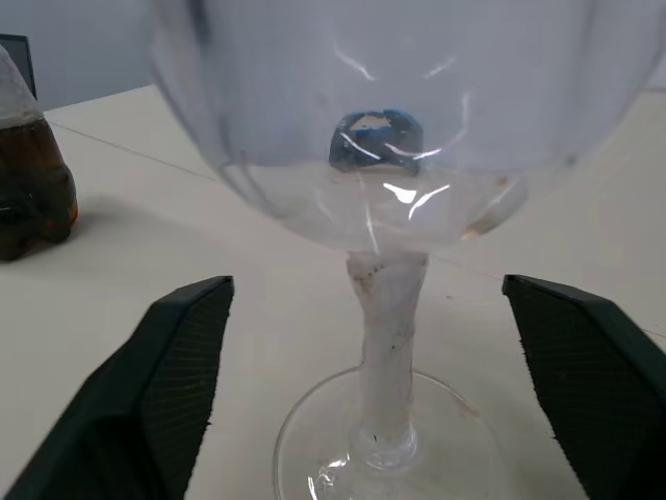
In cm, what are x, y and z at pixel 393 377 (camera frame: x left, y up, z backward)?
(-1.8, -3.4, -11.1)

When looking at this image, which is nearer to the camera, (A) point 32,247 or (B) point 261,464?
(B) point 261,464

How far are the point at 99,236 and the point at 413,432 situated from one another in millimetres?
222

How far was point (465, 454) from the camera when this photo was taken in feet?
0.415

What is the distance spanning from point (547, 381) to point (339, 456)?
0.242 ft

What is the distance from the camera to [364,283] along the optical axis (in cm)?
8.5

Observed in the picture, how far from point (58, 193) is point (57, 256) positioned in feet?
0.128

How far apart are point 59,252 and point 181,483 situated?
22.7 centimetres

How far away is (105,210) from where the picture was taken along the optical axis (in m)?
0.284

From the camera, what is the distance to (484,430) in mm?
131

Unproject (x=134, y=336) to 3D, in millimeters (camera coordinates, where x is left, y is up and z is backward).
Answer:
(31, -14, -66)

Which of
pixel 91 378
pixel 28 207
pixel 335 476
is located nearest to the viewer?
pixel 91 378

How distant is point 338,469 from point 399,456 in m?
0.019

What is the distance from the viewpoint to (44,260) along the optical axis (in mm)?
238

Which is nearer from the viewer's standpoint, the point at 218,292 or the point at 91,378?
the point at 91,378

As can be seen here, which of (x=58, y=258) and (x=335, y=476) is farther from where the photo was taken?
(x=58, y=258)

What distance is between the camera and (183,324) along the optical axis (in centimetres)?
7.0

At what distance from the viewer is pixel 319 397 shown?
0.478 feet

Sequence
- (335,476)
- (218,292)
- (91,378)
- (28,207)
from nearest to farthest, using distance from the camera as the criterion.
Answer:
1. (91,378)
2. (218,292)
3. (335,476)
4. (28,207)

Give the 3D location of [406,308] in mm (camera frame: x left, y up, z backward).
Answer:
(-16, -12, -82)

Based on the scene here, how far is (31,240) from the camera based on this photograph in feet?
0.779

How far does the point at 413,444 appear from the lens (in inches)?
5.14

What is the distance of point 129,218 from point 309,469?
0.214 metres
